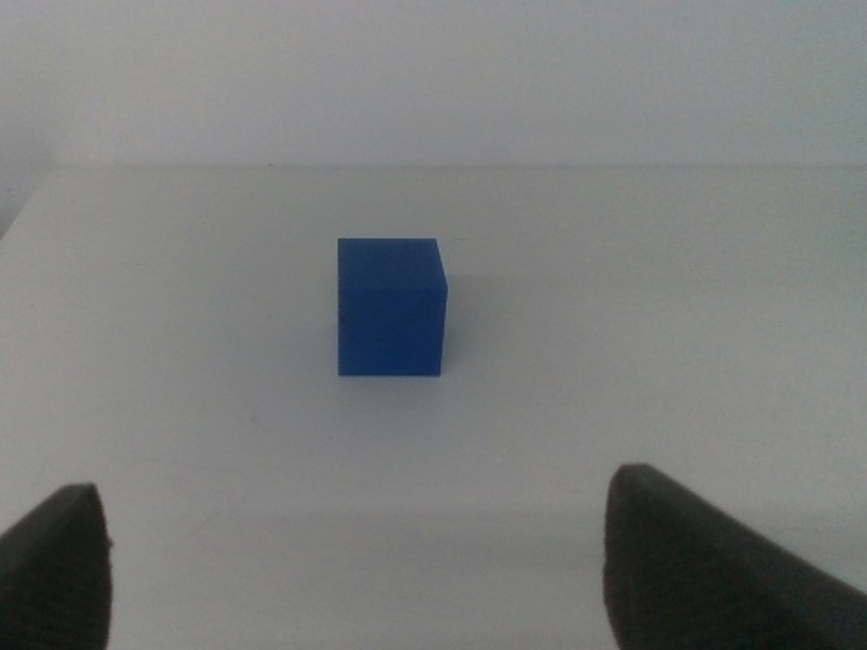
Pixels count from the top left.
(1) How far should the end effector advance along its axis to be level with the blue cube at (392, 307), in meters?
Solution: 0.250
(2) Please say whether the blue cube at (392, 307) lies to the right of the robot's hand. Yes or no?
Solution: yes
